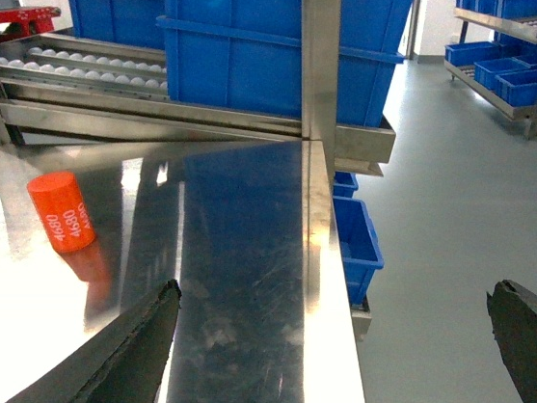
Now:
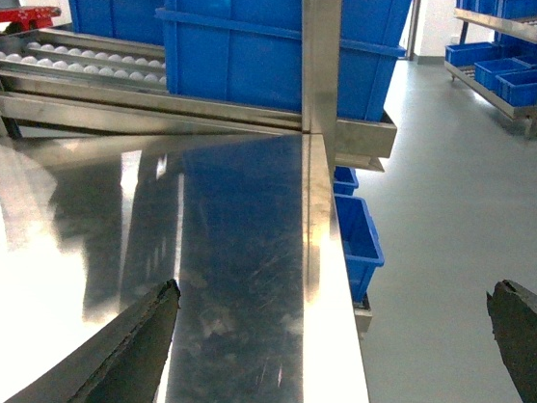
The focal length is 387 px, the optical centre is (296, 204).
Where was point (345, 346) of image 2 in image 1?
[344, 357]
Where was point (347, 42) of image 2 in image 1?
[346, 50]
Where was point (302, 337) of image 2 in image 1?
[302, 348]
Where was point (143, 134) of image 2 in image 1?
[144, 141]
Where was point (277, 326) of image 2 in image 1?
[278, 336]
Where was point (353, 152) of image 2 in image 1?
[352, 158]
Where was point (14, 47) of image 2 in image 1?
[16, 53]
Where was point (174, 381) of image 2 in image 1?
[178, 392]
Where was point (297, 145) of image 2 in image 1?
[297, 151]
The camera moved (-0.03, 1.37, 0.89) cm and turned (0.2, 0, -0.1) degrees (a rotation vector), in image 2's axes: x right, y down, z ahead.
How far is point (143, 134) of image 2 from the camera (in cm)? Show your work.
Same point in image 1: (144, 141)
Lens distortion: small
With the camera's turn undone = (144, 141) rotated by (-0.2, 0, 0.1) degrees = (144, 142)
Shift in y = 142 - 134 = 8 px, too small to triangulate
Estimated depth ≈ 76.0 cm
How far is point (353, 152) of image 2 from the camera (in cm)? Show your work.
Same point in image 1: (352, 158)
Lens distortion: small
With the camera's turn undone = (352, 158) rotated by (-0.2, 0, 0.1) degrees = (352, 159)
Shift in y = 159 - 152 = 7 px, too small to triangulate
Estimated depth ≈ 81.9 cm
